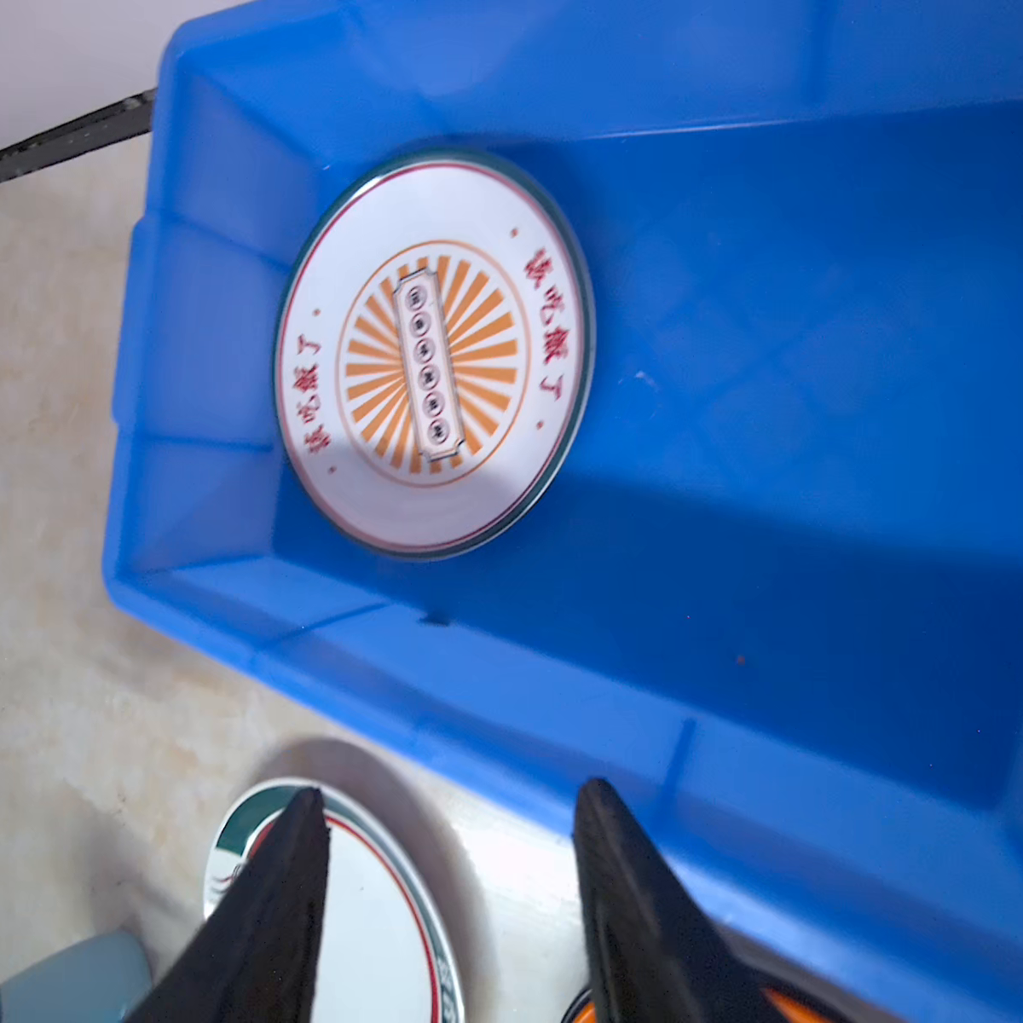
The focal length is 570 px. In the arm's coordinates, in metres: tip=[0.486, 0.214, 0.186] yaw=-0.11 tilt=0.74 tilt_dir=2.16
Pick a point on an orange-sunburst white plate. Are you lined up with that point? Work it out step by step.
Orange-sunburst white plate: pixel (435, 346)
Where the gripper would land, going straight down: (648, 643)
Gap right in the picture ≈ -0.092 m
Gap up in the picture ≈ 0.128 m
Picture right, in the arm's axes = (cos(yaw), sin(yaw)) = (cos(-0.11), sin(-0.11)) = (0.994, -0.110)
Picture up, in the arm's axes = (-sin(yaw), cos(yaw)) = (0.110, 0.994)
Move = gap right * picture right + gap up * picture up = -0.092 * (0.994, -0.110) + 0.128 * (0.110, 0.994) = (-0.077, 0.137) m
New position = tip + move = (0.486, 0.214) + (-0.077, 0.137) = (0.409, 0.351) m
Length of the move = sqrt((-0.077)^2 + 0.137^2) = 0.157 m
Lined up (within 0.02 m)? 0.157 >= 0.02, so no
